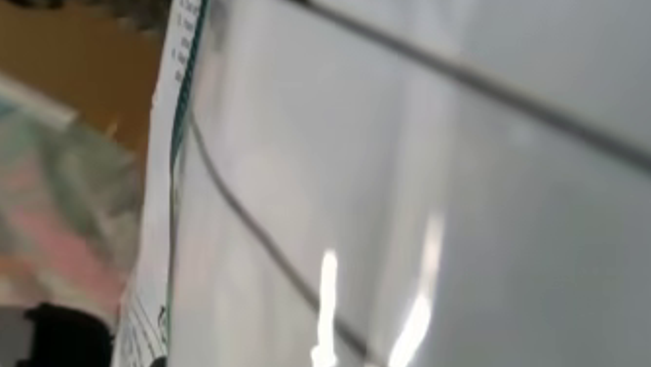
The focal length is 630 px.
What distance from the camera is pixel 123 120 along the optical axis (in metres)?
0.97

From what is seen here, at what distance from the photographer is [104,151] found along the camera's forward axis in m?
0.98

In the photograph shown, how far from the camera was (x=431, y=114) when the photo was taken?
61 mm

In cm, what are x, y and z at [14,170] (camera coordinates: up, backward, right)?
(2.0, -94.9, -49.9)

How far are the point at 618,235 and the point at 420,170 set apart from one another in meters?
0.02

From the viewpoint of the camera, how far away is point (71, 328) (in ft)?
1.44

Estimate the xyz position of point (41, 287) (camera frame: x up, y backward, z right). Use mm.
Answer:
(-188, -1066, -507)

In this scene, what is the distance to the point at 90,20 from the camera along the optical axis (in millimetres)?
883

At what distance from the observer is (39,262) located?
1040mm

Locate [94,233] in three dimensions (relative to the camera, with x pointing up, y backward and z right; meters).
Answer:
(-0.086, -1.043, -0.398)

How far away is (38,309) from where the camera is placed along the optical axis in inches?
17.26

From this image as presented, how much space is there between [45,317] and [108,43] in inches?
22.71

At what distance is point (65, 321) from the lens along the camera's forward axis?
0.44 m

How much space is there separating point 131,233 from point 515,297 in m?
1.07

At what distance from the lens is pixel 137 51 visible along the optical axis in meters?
0.93

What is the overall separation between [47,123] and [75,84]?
0.08 metres

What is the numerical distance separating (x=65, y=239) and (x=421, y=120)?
42.45 inches

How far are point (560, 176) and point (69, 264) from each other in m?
1.11
